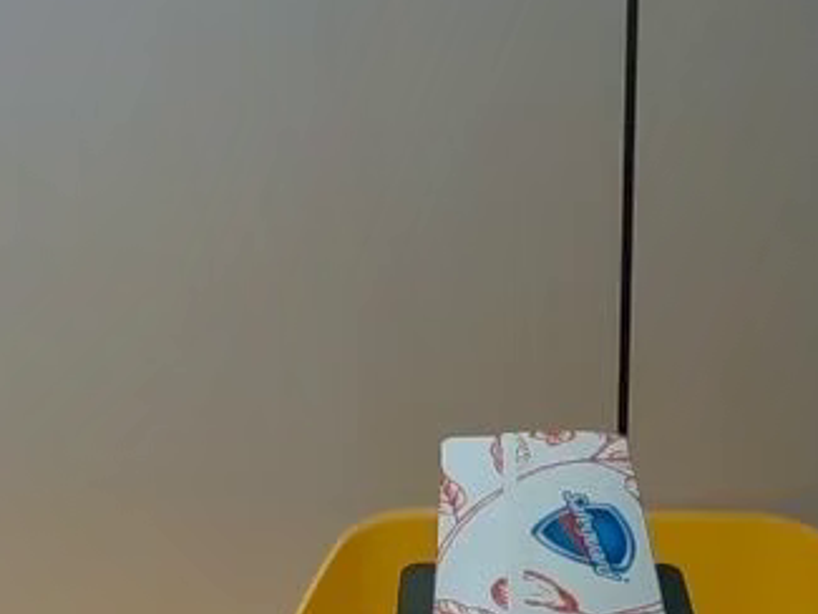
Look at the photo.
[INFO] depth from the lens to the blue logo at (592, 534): 6.2 inches.
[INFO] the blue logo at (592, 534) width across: 0.6 inches.
